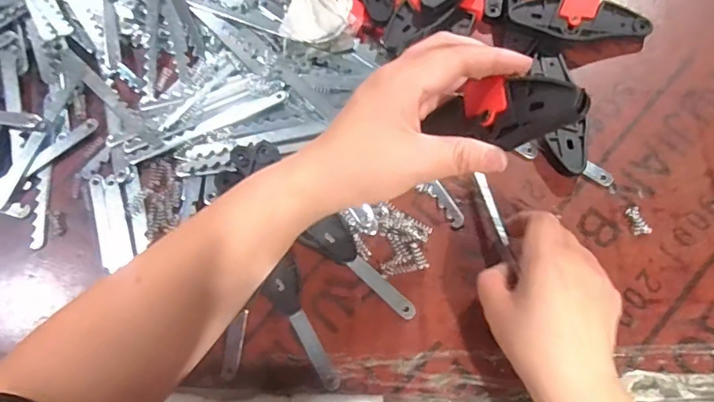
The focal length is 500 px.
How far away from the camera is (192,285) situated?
280 mm

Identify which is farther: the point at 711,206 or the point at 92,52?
the point at 92,52

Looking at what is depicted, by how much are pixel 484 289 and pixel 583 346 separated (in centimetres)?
7.3

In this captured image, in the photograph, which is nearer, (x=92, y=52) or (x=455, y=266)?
(x=455, y=266)

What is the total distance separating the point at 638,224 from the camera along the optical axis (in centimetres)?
39.3

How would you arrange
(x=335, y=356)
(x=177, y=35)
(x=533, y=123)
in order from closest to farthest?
(x=533, y=123) < (x=335, y=356) < (x=177, y=35)

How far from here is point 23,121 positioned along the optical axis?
0.450 metres

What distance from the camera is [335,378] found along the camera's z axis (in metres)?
0.373

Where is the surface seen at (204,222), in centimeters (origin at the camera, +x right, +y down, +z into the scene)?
(-8.7, 1.2, 28.6)

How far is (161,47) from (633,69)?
427 mm

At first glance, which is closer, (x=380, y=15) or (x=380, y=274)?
(x=380, y=274)

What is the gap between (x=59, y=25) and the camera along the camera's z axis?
46.5cm

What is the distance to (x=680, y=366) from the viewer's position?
360 mm

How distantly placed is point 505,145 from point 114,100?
0.353 m

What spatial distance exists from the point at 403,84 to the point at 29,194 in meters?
0.350

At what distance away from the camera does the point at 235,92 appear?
44.3 centimetres

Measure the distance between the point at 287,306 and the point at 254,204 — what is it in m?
0.132

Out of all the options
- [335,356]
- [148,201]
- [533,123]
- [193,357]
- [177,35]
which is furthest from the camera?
[177,35]

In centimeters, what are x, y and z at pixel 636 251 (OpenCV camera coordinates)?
(21.7, 3.9, 39.1)

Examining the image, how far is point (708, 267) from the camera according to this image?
0.380 meters

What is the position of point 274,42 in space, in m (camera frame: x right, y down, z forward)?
(-0.075, -0.145, 0.463)

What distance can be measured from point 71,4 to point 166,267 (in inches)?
13.52

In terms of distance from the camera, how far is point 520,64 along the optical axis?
0.293 meters
